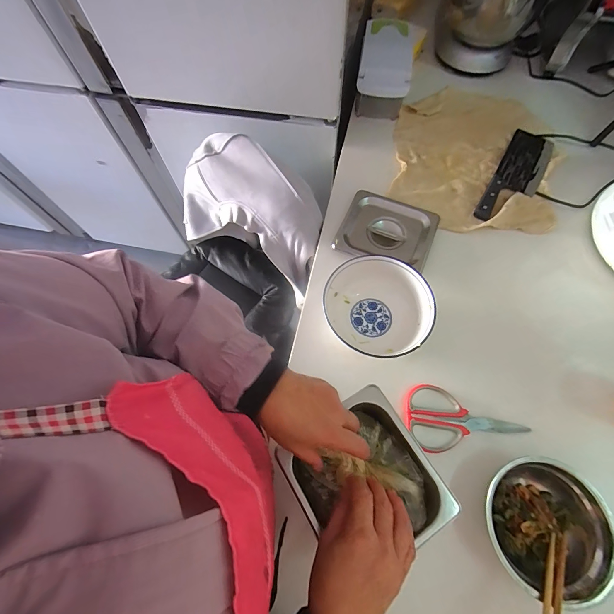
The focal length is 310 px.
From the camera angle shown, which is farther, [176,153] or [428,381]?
[176,153]

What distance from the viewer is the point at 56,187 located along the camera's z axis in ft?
3.69

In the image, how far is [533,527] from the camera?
390 millimetres

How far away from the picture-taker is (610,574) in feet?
1.17

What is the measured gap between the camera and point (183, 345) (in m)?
0.30

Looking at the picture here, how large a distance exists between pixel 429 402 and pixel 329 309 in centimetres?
21.5

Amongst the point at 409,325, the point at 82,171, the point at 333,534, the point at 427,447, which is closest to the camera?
the point at 333,534

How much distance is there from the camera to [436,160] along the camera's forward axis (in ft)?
2.31

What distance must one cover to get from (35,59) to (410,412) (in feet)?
3.66

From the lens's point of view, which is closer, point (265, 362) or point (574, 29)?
point (265, 362)

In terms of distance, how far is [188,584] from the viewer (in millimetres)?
144

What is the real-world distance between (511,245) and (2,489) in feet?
2.42

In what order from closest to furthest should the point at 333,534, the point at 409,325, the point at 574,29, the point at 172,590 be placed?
the point at 172,590, the point at 333,534, the point at 409,325, the point at 574,29

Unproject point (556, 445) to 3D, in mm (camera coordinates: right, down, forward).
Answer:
(382, 213, 471)

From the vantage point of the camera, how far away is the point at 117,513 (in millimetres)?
140

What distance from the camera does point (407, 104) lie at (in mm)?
753

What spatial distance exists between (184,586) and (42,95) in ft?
3.28

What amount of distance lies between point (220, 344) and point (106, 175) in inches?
38.73

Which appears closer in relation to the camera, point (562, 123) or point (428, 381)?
point (428, 381)

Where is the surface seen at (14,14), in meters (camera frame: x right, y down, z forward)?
(-0.604, -0.604, 0.637)

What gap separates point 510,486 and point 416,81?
88.4 centimetres

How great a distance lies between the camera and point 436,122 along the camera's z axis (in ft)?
2.47

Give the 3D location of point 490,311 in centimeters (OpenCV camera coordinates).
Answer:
(33.4, 0.8, 56.0)
